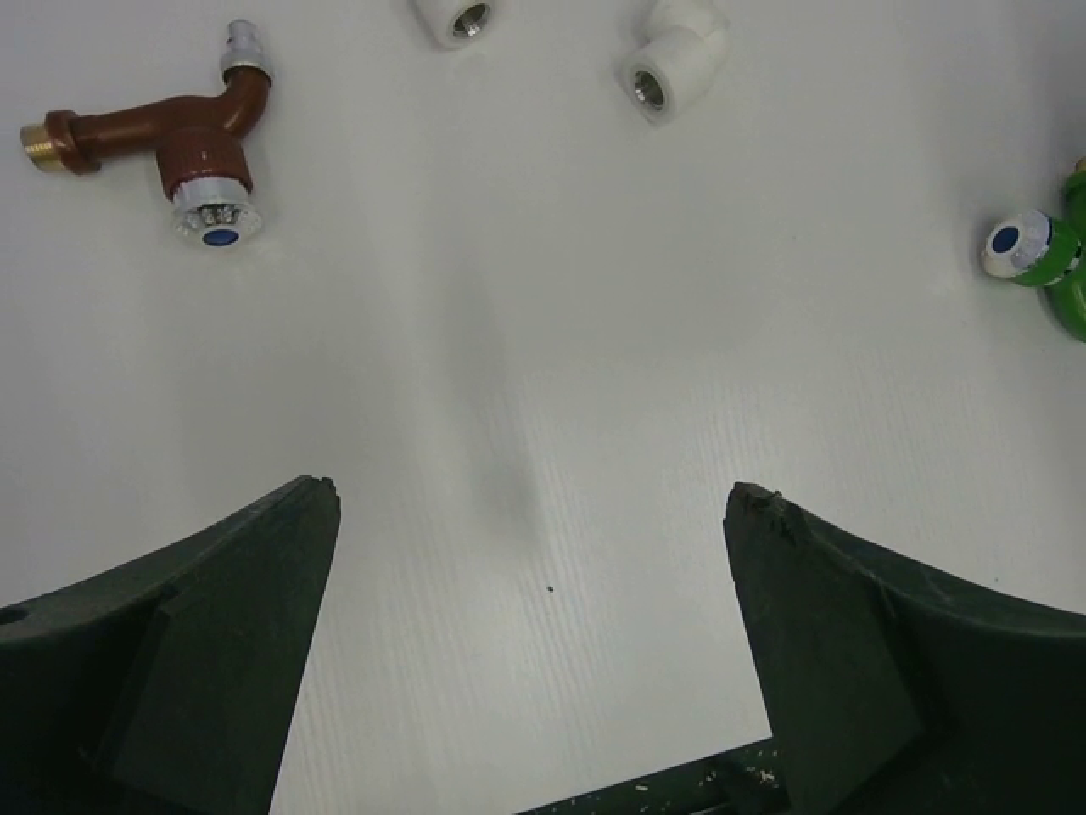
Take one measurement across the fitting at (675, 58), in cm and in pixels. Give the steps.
Actual size: about 3.9 cm
Edges: (646, 43), (714, 78)
Size in the image = sqrt((714 - 646)^2 + (78 - 43)^2) = 76 px
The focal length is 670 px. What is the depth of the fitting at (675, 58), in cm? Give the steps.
Depth = focal length * actual size / size in the image = 670 * 3.9 / 76 = 34.4 cm
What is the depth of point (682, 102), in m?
0.332
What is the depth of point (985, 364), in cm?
37.6
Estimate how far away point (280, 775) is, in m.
0.303
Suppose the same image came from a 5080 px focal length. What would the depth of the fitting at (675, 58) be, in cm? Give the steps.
Depth = focal length * actual size / size in the image = 5080 * 3.9 / 76 = 260.7 cm
